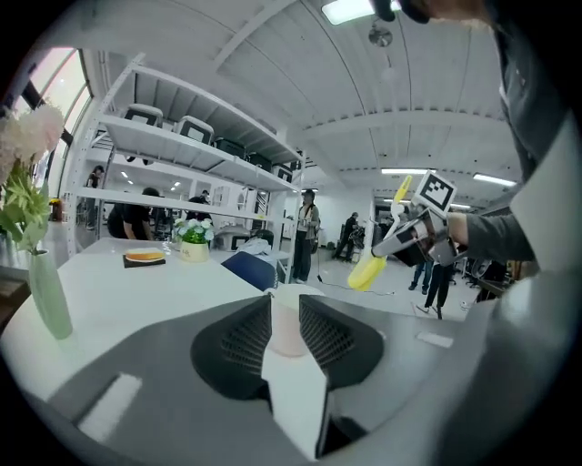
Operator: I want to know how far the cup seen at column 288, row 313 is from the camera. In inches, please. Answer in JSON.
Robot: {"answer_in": 6.5}
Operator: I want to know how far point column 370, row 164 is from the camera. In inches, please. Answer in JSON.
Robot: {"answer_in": 120.4}
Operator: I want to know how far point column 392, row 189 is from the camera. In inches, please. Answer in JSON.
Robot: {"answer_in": 155.7}
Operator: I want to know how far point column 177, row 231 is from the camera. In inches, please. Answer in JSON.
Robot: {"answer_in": 18.8}
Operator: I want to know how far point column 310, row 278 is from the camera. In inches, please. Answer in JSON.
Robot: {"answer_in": 99.5}
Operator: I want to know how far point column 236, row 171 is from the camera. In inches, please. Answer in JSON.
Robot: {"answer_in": 48.1}
